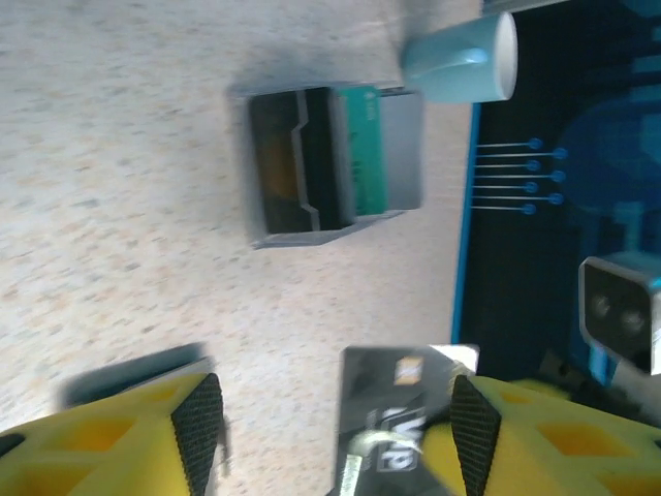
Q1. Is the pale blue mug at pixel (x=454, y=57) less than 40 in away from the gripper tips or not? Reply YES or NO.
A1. YES

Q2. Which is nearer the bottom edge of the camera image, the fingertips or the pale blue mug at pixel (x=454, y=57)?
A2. the fingertips

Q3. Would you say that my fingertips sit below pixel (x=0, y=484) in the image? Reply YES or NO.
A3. NO

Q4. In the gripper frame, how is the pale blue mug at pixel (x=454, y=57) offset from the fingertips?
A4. 4.5 in right, 2.4 in up and 14.4 in forward

